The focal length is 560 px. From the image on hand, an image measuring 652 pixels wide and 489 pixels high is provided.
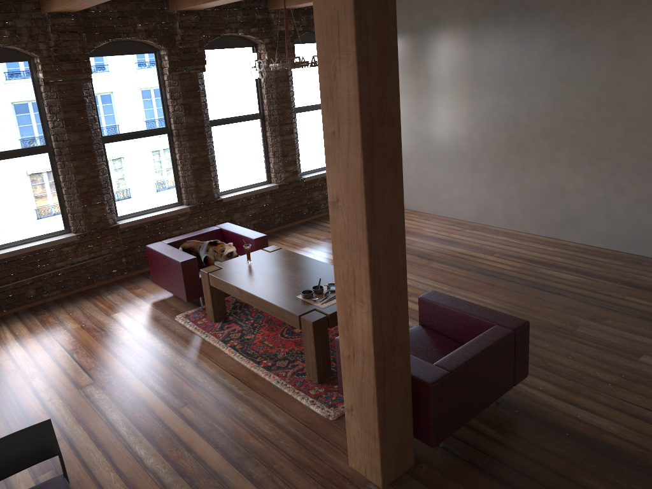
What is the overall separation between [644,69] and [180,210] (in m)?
5.68

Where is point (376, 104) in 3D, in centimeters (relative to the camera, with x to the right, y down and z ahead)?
(25, -56, 277)

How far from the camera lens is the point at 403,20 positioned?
8238mm

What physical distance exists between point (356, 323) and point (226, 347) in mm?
2320

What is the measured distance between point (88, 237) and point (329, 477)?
454 centimetres

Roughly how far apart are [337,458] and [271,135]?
17.9 feet

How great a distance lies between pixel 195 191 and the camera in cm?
754

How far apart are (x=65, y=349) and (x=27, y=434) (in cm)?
304

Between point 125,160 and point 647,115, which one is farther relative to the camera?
point 125,160

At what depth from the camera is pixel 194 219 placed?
24.9ft

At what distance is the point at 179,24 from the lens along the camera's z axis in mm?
6795

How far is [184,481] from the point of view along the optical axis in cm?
353

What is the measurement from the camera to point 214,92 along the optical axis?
7.70 meters

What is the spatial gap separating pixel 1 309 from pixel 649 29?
755 centimetres

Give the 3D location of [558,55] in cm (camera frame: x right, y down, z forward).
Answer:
(273, -192, 664)

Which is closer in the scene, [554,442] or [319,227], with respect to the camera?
[554,442]

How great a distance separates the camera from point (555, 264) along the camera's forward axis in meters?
6.40

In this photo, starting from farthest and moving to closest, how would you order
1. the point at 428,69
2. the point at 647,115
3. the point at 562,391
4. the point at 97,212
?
the point at 428,69
the point at 97,212
the point at 647,115
the point at 562,391

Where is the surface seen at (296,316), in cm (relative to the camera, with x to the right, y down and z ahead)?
(-23, 77, 442)

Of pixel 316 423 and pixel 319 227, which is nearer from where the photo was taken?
pixel 316 423

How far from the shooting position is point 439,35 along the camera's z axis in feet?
25.7

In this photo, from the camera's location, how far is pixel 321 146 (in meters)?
9.07

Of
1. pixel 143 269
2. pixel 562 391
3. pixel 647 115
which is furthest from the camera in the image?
pixel 143 269
